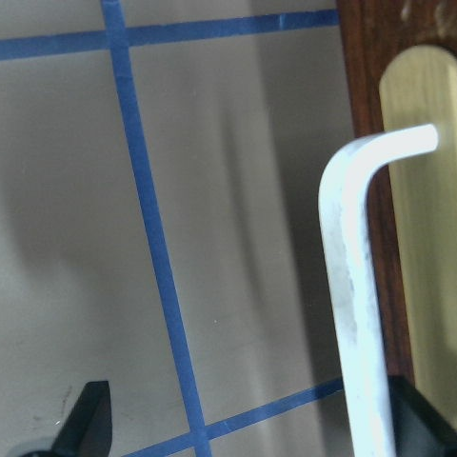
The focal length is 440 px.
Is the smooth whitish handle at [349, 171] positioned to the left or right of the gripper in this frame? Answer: Right
